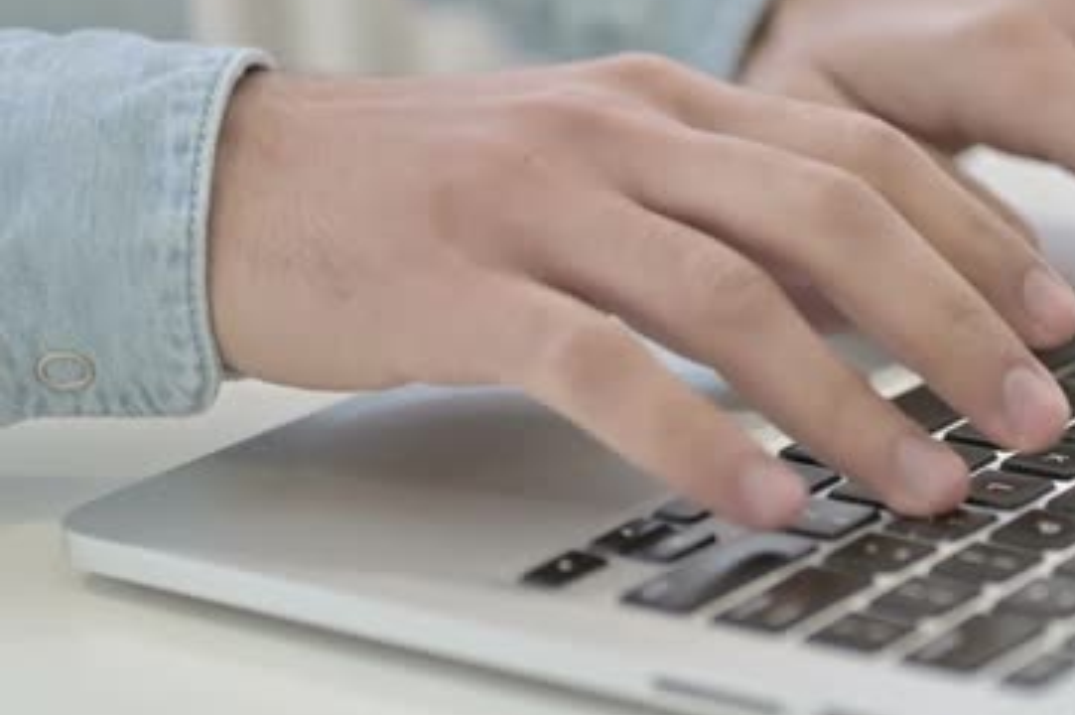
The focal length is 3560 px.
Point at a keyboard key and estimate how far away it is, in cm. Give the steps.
Position in the image: (719, 573)
Opposite edges: (629, 603), (808, 540)
Apparent span = √((808 − 629)² + (603 − 540)²) = 190 px
Actual span ≈ 3.9 cm
Depth = focal length × actual span / apparent span = 3560 × 3.9 / 190 = 73.1 cm
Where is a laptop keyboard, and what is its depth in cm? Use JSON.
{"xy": [1010, 531], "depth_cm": 75.1}
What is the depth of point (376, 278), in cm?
81.0
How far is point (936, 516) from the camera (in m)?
0.763
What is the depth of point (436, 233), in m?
0.816
